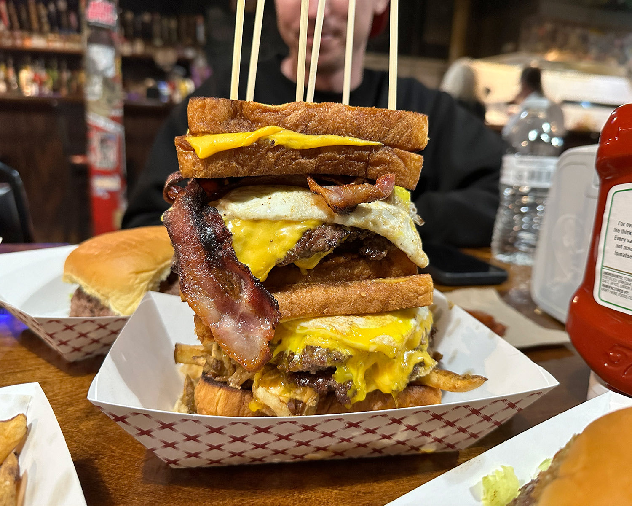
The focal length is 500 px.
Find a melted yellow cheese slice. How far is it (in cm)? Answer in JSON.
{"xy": [274, 137], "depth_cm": 21.5}
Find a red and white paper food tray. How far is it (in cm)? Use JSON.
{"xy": [315, 437], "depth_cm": 19.4}
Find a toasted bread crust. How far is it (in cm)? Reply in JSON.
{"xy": [302, 162], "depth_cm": 22.5}
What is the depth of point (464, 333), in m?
0.282
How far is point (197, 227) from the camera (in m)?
0.210
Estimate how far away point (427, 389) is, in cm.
23.0
